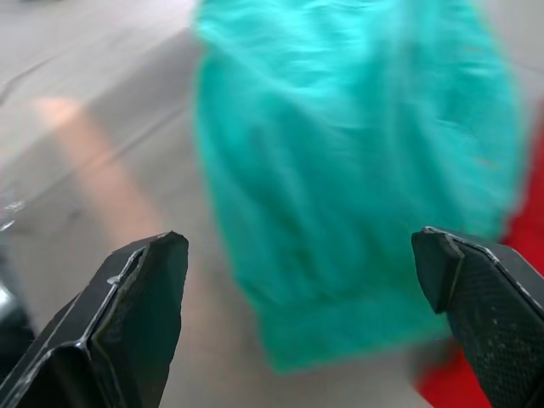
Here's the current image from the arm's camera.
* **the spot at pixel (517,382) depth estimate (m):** 0.062
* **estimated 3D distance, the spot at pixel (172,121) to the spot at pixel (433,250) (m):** 0.230
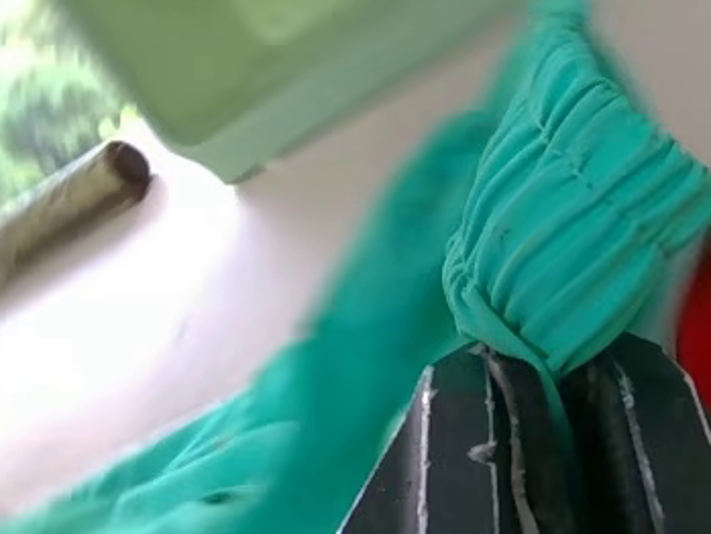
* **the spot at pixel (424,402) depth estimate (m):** 0.070
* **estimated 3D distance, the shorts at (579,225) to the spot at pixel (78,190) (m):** 0.574
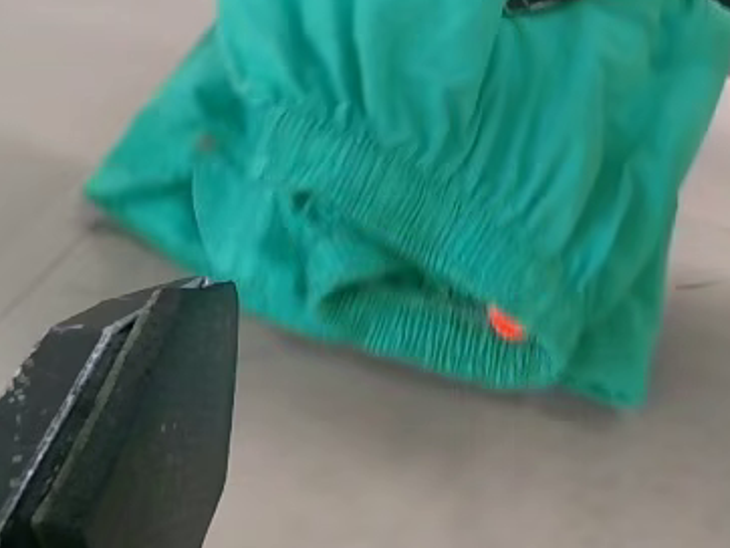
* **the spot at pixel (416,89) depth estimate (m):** 0.267
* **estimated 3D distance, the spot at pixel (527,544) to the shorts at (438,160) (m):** 0.131
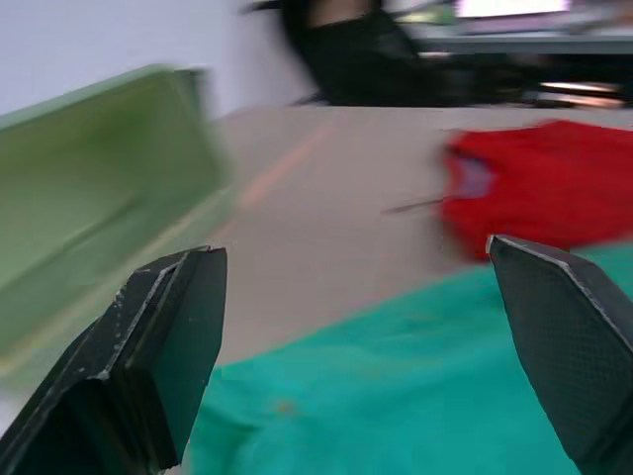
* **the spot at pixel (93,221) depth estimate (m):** 0.419
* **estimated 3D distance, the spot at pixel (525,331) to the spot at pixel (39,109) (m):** 0.312
